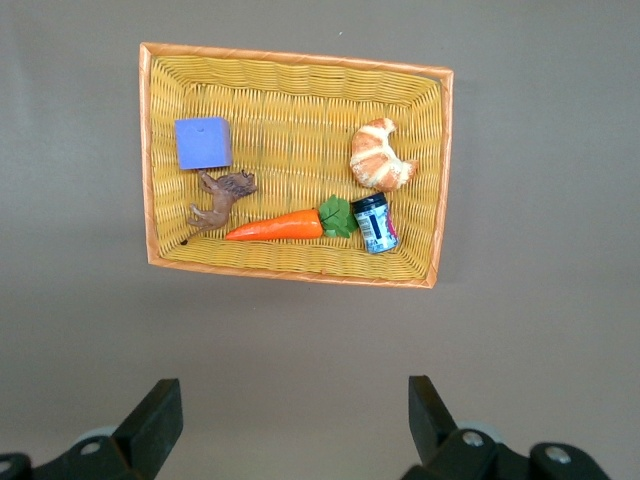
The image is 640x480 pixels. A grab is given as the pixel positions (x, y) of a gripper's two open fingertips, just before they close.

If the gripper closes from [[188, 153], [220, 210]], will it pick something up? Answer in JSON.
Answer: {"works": false, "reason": "finger_hits_object"}

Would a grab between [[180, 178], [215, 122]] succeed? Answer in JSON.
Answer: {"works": false, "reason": "finger_hits_object"}

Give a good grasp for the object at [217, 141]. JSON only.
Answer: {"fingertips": [[175, 148], [239, 144]]}

